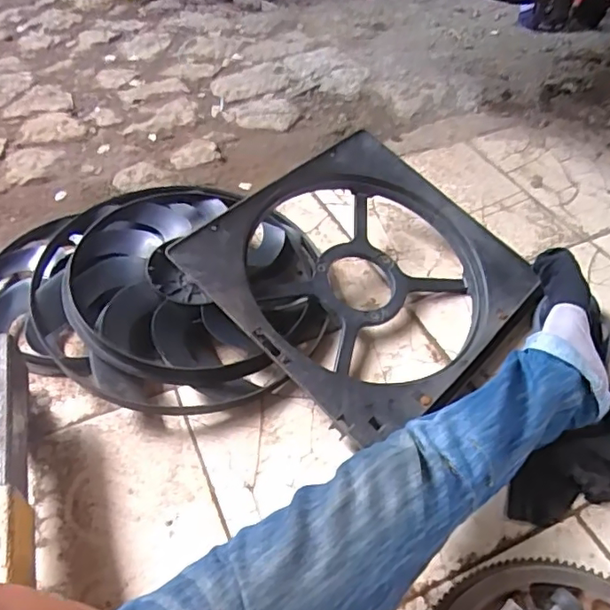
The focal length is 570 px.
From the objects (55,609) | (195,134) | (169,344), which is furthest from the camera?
(195,134)

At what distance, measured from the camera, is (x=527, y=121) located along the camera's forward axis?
4.549ft

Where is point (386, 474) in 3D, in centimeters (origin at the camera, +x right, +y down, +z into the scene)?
(7.6, 16.0, 53.5)

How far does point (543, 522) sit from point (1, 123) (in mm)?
1433

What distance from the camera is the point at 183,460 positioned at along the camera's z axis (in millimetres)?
781

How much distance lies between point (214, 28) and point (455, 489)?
6.076 feet

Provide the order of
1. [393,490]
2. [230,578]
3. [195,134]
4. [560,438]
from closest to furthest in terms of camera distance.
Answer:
[230,578]
[393,490]
[560,438]
[195,134]

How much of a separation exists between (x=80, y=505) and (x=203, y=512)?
16.1cm

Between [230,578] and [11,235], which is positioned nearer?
[230,578]

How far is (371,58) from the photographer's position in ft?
5.683

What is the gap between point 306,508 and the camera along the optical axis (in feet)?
1.638

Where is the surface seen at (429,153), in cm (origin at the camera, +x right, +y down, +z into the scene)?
(28.6, -34.7, 130.4)

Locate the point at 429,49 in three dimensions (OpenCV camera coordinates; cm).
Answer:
(38.4, -78.9, 175.3)

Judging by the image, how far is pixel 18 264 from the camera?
0.998 meters

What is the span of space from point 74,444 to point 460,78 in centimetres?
127.5

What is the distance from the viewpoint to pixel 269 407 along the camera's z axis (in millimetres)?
838

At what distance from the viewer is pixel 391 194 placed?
3.336 feet

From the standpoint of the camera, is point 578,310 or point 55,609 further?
point 578,310

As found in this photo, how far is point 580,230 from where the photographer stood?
43.12 inches

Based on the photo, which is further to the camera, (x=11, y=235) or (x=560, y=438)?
(x=11, y=235)

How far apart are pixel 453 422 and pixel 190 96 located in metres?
1.190

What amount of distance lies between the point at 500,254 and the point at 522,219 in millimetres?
200

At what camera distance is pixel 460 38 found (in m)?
1.739
